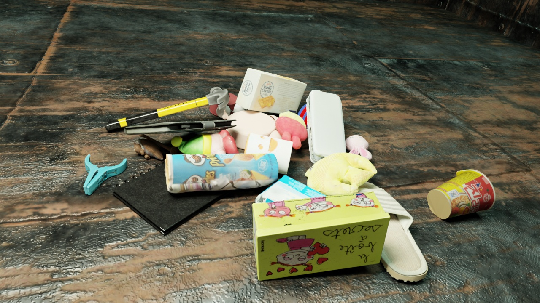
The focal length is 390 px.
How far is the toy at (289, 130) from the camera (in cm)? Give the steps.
Edge pixels: (279, 114), (306, 138)
Actual size across the line of sight ~ 9.2 cm
Size in pixels = sqrt((306 - 279)**2 + (138 - 114)**2) = 36 px
Depth = focal length * actual size / size in pixels = 390 * 9.2 / 36 = 99.7 cm
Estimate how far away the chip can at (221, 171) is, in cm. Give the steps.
Edge pixels: (164, 174), (278, 173)
Actual size across the line of sight ~ 23.9 cm
Size in pixels = sqrt((278 - 164)**2 + (174 - 173)**2) = 114 px
Depth = focal length * actual size / size in pixels = 390 * 23.9 / 114 = 81.8 cm
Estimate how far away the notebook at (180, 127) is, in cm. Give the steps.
Edge pixels: (123, 129), (235, 124)
Actual size across the line of sight ~ 26.0 cm
Size in pixels = sqrt((235 - 123)**2 + (129 - 124)**2) = 112 px
Depth = focal length * actual size / size in pixels = 390 * 26.0 / 112 = 90.5 cm
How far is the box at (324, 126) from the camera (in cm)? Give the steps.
Edge pixels: (312, 90), (318, 160)
Actual size across the line of sight ~ 18.5 cm
Size in pixels = sqrt((318 - 312)**2 + (160 - 90)**2) = 70 px
Depth = focal length * actual size / size in pixels = 390 * 18.5 / 70 = 103.1 cm
